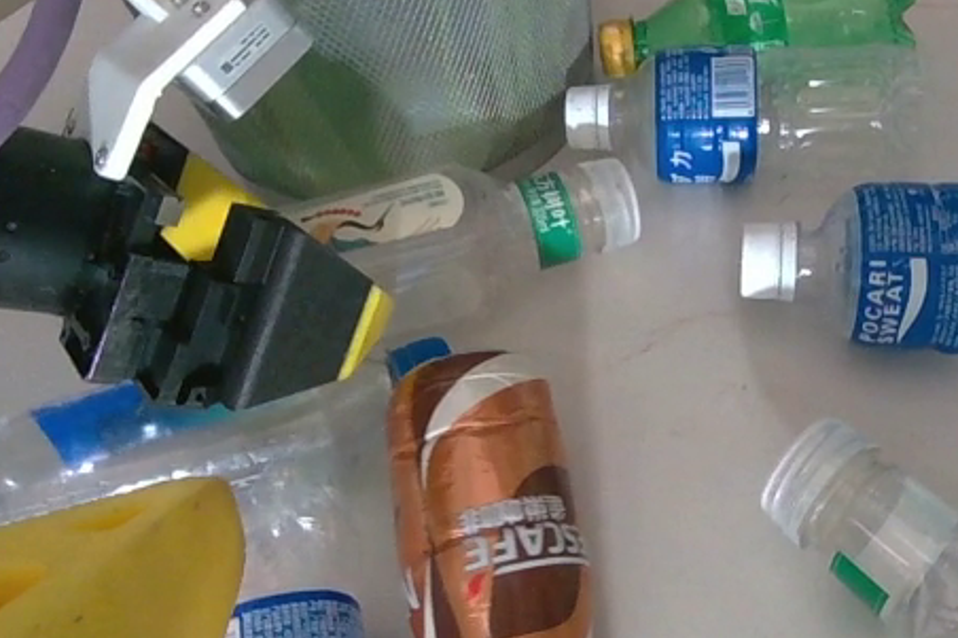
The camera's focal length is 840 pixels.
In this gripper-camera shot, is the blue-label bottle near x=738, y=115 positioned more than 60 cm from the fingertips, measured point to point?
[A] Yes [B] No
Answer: [B] No
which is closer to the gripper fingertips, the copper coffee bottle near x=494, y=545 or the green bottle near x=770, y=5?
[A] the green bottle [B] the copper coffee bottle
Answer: [B] the copper coffee bottle
